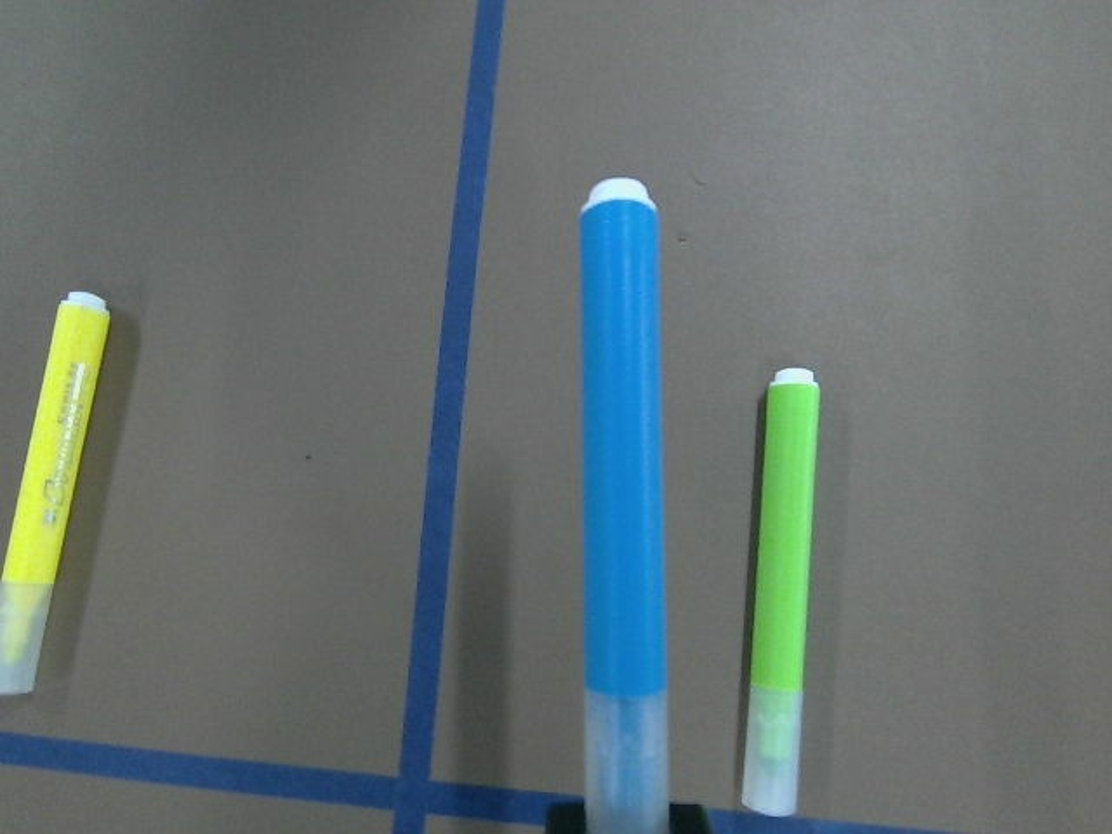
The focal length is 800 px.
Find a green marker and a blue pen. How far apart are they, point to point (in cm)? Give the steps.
Green marker: pixel (782, 589), depth ≈ 24.0 cm
Blue pen: pixel (622, 452), depth ≈ 14.6 cm
Difference across the image ≈ 7.2 cm
Depth difference = 24.0 - 14.6 = 9.4 cm
Straight-line distance = √(difference across the image² + depth difference²) = √(7.2² + 9.4²) = 11.8 cm
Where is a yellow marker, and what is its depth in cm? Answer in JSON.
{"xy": [54, 497], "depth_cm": 26.2}
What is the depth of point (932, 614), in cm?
24.7
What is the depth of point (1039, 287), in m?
0.262
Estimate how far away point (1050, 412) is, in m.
0.255
